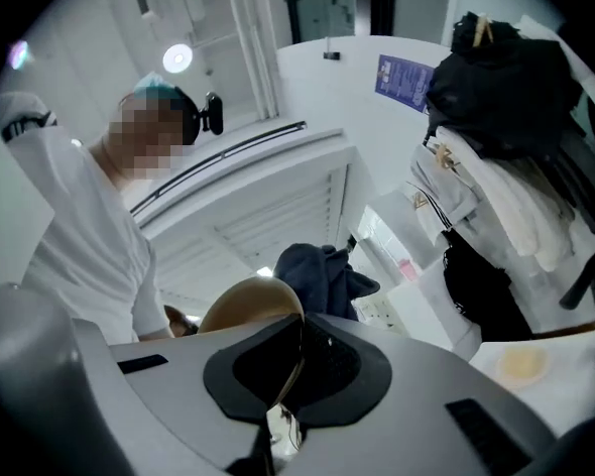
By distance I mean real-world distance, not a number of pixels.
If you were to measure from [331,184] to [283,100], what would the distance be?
210.2cm

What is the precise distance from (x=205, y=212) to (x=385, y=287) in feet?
6.222

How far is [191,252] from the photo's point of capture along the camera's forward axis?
78.51 inches

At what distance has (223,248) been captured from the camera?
2018 millimetres

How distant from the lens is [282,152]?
4.952 ft

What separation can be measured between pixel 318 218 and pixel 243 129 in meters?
2.420

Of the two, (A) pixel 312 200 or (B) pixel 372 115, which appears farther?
(A) pixel 312 200

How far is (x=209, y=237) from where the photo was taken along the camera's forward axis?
1737mm

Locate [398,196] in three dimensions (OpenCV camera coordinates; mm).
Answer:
(857, -359, 1121)

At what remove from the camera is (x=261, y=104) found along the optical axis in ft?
8.308

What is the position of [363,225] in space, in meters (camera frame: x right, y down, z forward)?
(0.621, -0.120, 1.357)

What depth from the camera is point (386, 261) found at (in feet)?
4.078

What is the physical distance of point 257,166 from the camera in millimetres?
1454

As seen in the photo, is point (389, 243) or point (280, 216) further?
point (280, 216)

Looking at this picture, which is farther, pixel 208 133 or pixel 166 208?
pixel 208 133

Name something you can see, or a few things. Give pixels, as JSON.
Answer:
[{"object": "bowl", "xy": [249, 307]}, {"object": "cloth", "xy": [322, 274]}]

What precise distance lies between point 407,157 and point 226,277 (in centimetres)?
334.4

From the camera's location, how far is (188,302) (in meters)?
2.868
